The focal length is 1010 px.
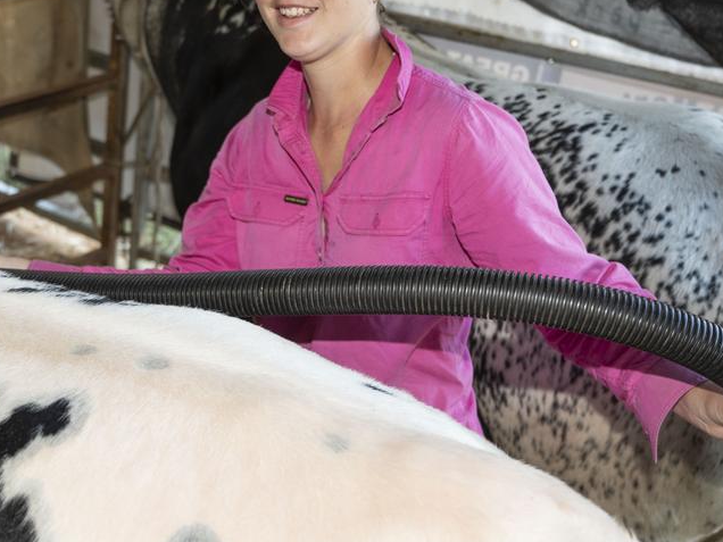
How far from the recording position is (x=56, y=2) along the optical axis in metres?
3.78

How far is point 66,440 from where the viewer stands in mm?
883

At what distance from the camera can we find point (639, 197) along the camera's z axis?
2.16m

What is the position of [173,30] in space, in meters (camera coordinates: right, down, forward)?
(-0.66, -0.85, 3.51)

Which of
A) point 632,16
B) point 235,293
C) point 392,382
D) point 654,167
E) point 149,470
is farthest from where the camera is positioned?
point 632,16

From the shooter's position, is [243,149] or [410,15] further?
[410,15]

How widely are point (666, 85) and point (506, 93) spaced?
85 cm

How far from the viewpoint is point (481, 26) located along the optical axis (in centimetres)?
339

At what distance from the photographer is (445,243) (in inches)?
62.1

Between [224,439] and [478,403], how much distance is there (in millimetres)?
1596

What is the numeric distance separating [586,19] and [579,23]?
26 millimetres

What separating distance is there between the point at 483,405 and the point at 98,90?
226cm

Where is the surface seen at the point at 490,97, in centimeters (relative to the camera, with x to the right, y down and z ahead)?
(32, -44, 257)

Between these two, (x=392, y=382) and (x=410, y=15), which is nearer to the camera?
(x=392, y=382)

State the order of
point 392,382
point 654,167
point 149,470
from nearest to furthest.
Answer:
point 149,470
point 392,382
point 654,167

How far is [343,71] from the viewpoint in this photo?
157cm

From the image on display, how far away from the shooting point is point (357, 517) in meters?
0.79

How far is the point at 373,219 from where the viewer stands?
1542 millimetres

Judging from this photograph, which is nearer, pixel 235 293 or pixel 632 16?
pixel 235 293

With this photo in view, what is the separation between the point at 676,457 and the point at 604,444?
0.54 ft

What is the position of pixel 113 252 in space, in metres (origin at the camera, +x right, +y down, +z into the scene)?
(-1.06, -0.08, 4.24)

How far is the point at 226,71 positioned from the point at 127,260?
4.65 feet

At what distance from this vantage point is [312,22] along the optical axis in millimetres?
1503
